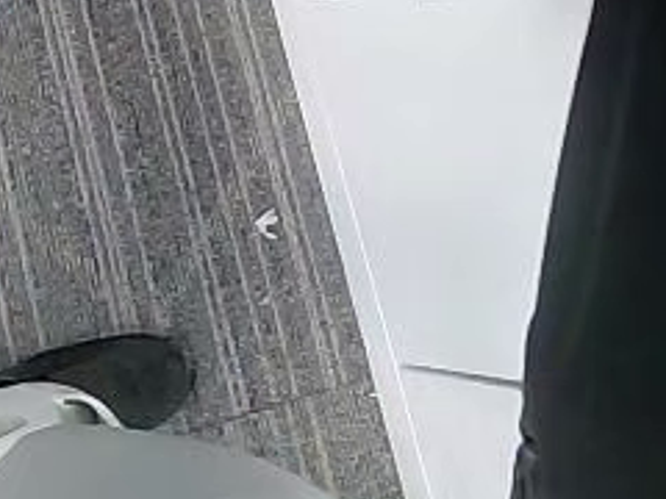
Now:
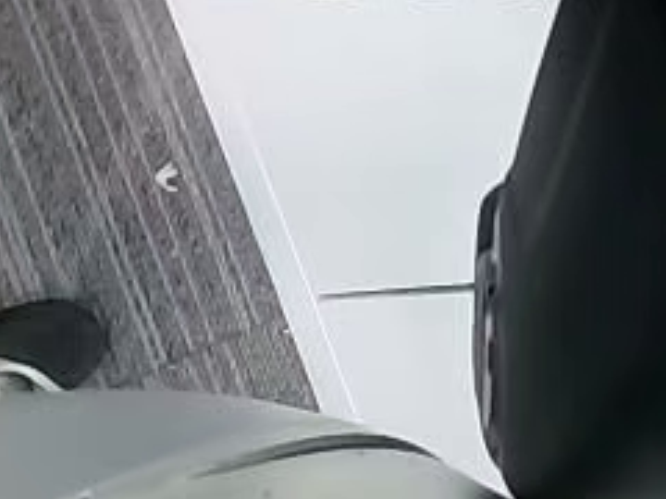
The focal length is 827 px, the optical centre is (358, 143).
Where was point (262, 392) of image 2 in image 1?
[337, 454]
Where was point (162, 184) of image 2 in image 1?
[262, 230]
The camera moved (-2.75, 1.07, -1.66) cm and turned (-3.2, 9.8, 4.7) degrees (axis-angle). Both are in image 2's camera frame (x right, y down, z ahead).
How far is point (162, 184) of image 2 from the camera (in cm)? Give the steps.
Match in image 1: (262, 230)
Lens distortion: small
Without the rotation = (262, 230) rotated by (3.2, -9.8, -4.7) degrees = (121, 199)
Parallax in x = 121 - 162 = -41 px
Pixels from centre = 121 - 358 = -237 px
Depth = (focal length · move right - pixels from centre · move ahead) / parallax = (827 · (-2.75) - (-237) · (-1.66)) / (-41) = (-2274.25 - 393.42) / (-41) = -2667.67 / (-41) = 65.1 cm
